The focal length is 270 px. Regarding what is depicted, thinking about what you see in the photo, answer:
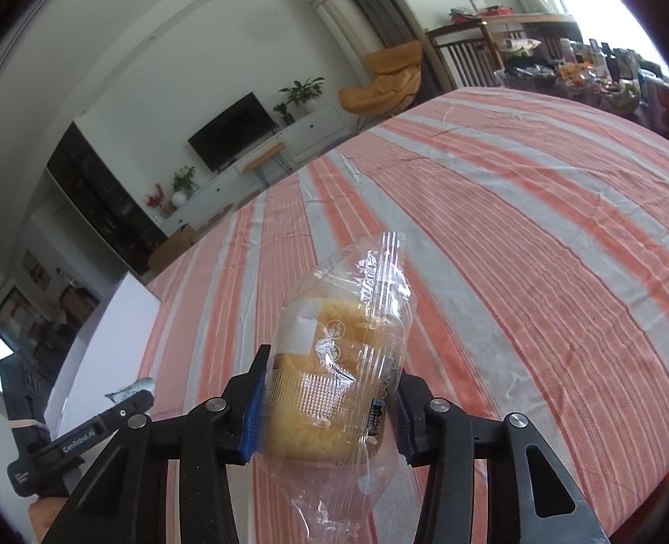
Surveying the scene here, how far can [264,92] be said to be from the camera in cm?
232.1

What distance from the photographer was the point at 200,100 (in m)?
2.212

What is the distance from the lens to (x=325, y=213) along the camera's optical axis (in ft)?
1.210

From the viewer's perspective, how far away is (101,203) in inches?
93.10

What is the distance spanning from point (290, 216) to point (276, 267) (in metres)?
0.122

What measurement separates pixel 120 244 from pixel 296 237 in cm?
356.7

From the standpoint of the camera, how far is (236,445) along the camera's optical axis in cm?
6.1

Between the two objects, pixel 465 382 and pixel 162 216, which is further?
pixel 162 216

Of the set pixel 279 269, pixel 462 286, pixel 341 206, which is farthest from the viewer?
pixel 341 206

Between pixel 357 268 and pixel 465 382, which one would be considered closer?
pixel 357 268

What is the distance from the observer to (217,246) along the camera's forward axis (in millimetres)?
520

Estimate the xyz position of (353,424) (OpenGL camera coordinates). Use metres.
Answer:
(0.007, -0.053, -0.085)

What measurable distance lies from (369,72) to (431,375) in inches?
112.55

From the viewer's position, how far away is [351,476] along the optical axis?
0.272ft

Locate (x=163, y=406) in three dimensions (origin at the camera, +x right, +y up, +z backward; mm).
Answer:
(-204, -160, -253)

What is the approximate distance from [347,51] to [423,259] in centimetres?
285.9

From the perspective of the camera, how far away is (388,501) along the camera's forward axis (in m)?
0.106

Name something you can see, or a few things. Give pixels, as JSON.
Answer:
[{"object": "clear wrapper", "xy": [335, 378]}, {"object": "cluttered table", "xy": [572, 54]}]
